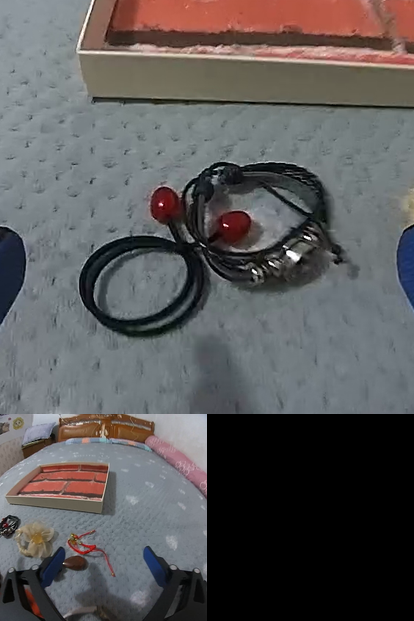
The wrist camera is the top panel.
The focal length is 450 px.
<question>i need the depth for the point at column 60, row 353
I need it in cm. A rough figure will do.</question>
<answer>18</answer>
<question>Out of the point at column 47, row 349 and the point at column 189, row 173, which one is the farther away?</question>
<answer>point at column 189, row 173</answer>
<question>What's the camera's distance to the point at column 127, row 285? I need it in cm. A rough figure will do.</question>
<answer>20</answer>
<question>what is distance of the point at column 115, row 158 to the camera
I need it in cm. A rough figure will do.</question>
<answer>24</answer>
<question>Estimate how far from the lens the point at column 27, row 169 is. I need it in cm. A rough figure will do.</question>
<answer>23</answer>
